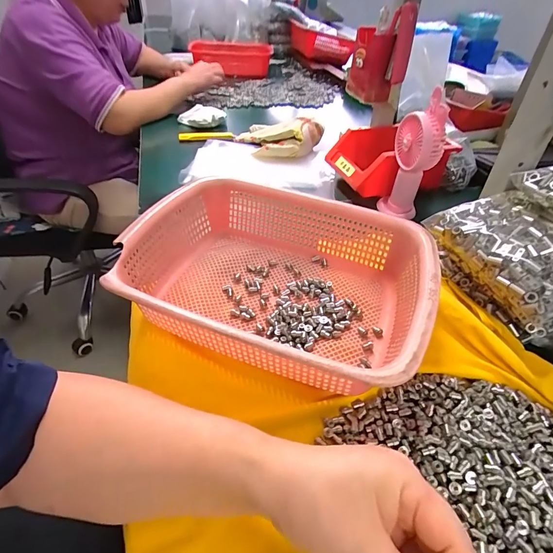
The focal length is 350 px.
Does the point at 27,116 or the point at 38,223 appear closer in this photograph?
the point at 27,116

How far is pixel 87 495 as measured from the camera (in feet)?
0.739

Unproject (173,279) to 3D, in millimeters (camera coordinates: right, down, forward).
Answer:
(-119, 4, 410)

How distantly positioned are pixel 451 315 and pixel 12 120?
40.29 inches

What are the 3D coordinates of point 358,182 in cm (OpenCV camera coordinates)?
(13.0, -15.0, 56.4)

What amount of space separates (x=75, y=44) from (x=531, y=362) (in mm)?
969

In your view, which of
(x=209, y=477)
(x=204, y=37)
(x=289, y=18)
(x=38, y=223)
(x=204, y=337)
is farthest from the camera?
(x=289, y=18)

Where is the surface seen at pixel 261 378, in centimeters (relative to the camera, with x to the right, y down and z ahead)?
(-1.4, 9.4, 32.7)

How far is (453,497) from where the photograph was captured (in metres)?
0.256

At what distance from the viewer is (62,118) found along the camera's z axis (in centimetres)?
81.1

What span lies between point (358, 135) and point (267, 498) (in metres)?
0.580

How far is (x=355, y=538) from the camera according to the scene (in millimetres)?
166

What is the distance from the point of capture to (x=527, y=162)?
39.2cm

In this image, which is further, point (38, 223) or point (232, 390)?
point (38, 223)

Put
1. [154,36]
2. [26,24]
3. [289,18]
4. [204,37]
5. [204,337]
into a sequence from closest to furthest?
[204,337] < [26,24] < [204,37] < [289,18] < [154,36]

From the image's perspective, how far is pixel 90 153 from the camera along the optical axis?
89.5 cm

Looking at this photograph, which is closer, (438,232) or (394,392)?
(394,392)

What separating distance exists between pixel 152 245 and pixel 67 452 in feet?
0.699

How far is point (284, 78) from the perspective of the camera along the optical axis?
121.4 centimetres

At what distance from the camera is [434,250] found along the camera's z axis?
34.6cm

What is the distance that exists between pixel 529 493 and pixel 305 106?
3.189ft

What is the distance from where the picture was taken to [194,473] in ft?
0.676

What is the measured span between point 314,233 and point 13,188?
30.69 inches
